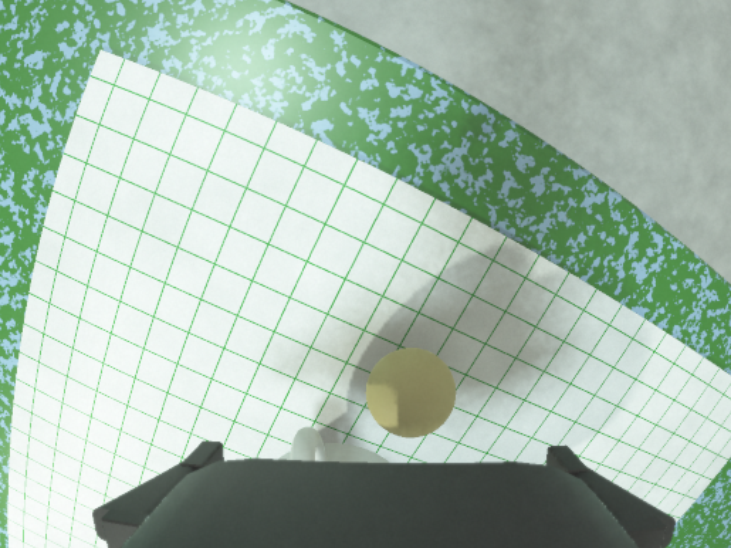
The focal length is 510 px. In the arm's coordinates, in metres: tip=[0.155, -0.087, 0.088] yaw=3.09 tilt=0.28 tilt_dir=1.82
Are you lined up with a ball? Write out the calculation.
Ball: at (410, 392)
Going straight down, the gripper lands at: (370, 343)
Gap right in the image ≈ 0.014 m
Gap up in the image ≈ -0.004 m
Image right, in the arm's axes = (cos(yaw), sin(yaw)) = (cos(3.09), sin(3.09)) = (-0.999, 0.052)
Image up, in the arm's axes = (-sin(yaw), cos(yaw)) = (-0.052, -0.999)
Move = gap right × image right + gap up × image up = 0.014 × (-0.999, 0.052) + (-0.004) × (-0.052, -0.999) = (-0.014, 0.005) m
Target = tip + move = (0.155, -0.087) + (-0.014, 0.005) = (0.141, -0.082) m
Length of the move = √((-0.014)² + 0.005²) = 0.015 m
Lined up (within 0.02 m)? 0.015 < 0.02, so yes
